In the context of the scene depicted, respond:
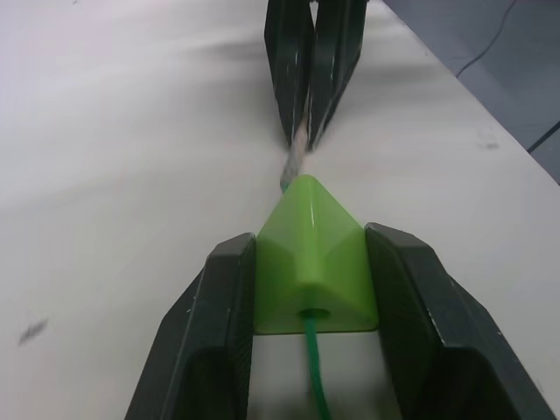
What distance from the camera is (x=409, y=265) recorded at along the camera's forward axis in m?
0.07

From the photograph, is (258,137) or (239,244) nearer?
(239,244)

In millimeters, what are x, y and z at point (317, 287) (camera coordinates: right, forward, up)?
(8, 72, -16)

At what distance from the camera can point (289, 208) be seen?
0.09 metres

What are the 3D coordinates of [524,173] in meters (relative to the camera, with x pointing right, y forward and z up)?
(0.080, 0.110, 0.011)

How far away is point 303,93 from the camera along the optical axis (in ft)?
0.40

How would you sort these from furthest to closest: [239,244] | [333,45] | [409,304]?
1. [333,45]
2. [239,244]
3. [409,304]

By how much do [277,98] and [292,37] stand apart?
0.071 ft

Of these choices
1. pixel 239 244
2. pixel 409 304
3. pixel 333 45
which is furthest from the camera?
pixel 333 45

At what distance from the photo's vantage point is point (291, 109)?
0.12 metres

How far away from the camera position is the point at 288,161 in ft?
0.39

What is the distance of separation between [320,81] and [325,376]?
0.09 metres

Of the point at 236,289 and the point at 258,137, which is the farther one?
the point at 258,137

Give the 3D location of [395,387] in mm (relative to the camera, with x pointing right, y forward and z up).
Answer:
(25, 72, -38)

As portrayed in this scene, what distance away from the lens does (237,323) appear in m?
0.06

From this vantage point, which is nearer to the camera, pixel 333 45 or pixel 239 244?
pixel 239 244

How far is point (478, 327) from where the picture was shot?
0.06 m

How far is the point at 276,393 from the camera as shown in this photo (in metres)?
0.08

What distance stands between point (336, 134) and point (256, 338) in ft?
0.25

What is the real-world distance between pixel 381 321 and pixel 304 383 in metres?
0.02

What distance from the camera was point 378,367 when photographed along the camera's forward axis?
83 millimetres

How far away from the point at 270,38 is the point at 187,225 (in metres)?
0.07

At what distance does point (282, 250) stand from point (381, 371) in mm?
38
